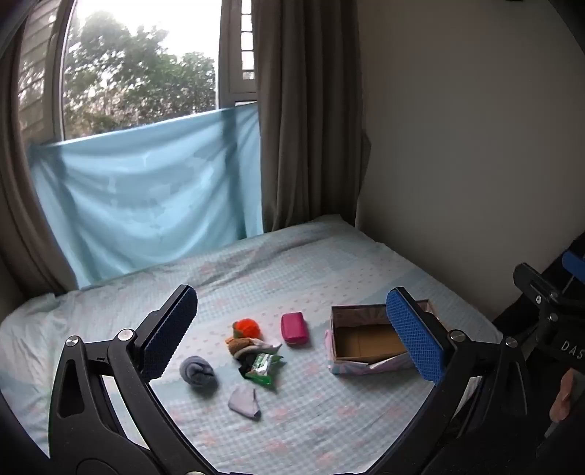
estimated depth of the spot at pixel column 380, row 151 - 1.057 m
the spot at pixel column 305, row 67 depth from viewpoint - 0.851 m
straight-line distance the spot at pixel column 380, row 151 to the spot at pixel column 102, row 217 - 1.454 m
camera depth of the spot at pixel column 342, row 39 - 0.867 m
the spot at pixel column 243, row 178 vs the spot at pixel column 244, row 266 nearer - the spot at pixel column 244, row 266
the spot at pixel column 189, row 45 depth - 0.745 m
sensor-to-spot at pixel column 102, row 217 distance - 0.822 m
